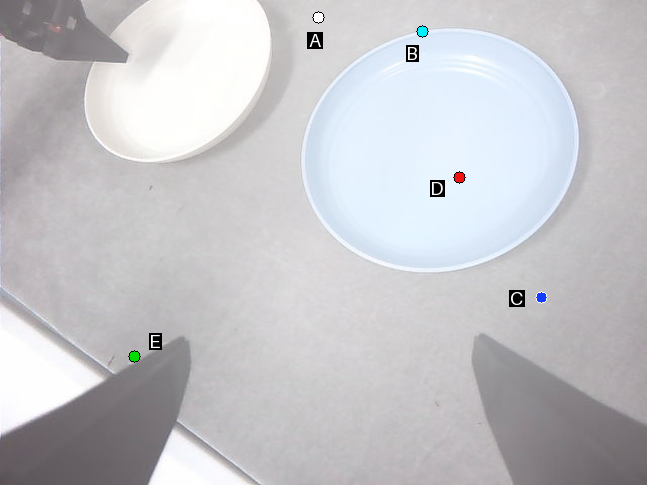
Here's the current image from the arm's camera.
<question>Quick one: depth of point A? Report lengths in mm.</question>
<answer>438 millimeters from the camera.</answer>
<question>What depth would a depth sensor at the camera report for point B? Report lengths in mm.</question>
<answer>372 millimeters or so.</answer>
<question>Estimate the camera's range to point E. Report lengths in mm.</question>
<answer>Maybe 379 millimeters.</answer>
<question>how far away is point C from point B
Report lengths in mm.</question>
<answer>It's about 228 millimeters.</answer>
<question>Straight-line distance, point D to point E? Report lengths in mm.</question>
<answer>It comes to 299 millimeters.</answer>
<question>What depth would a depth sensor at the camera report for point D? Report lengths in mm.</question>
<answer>Looks like 347 millimeters.</answer>
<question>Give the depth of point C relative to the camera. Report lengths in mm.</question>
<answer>310 millimeters.</answer>
